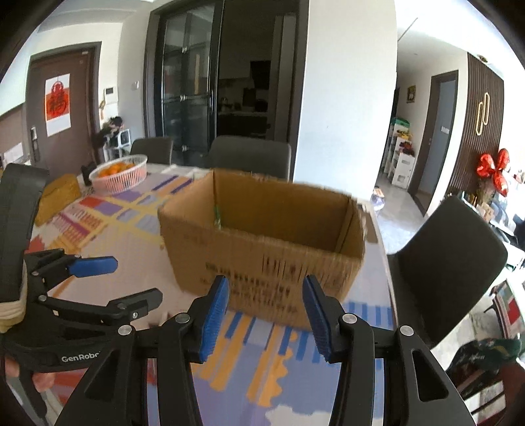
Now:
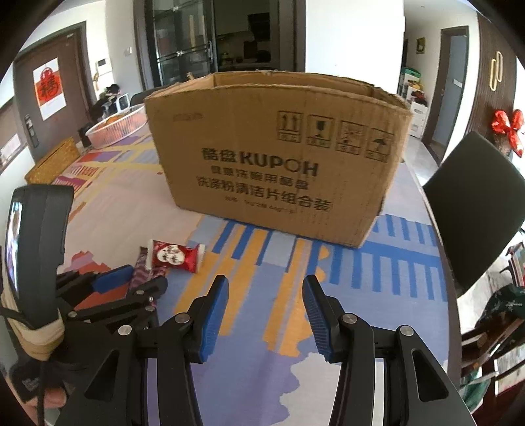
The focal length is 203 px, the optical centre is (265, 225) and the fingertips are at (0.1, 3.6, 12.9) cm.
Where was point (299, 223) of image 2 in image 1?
[275, 316]
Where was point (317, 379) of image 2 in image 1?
[283, 422]
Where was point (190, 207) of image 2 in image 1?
[190, 290]
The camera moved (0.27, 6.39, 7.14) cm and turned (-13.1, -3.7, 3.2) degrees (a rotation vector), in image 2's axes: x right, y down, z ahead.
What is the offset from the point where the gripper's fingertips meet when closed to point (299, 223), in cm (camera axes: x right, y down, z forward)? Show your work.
In image 1: (275, 316)
Lens distortion: too large to triangulate
Depth ≈ 20.1 cm
Right of the camera = (x - centre x) · depth / focal length = (299 - 265) · 20.1 / 203 = 3.4 cm
Down from the camera = (y - centre y) · depth / focal length = (223 - 225) · 20.1 / 203 = -0.2 cm
Offset = (right, down, depth) - fingertips = (3.4, -0.2, 20.1) - (0.1, 3.6, 12.9) = (3.3, -3.8, 7.2) cm
Between the fingers? no
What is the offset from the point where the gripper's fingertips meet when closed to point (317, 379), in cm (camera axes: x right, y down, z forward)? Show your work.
In image 1: (283, 422)
Lens distortion: too large to triangulate
Depth ≈ 12.2 cm
Right of the camera ≈ 4.1 cm
Down from the camera ≈ 12.2 cm
Offset = (right, down, depth) - fingertips = (4.1, 12.2, 12.2) - (0.1, 3.6, 12.9) = (4.0, 8.6, -0.7) cm
Between the fingers? no
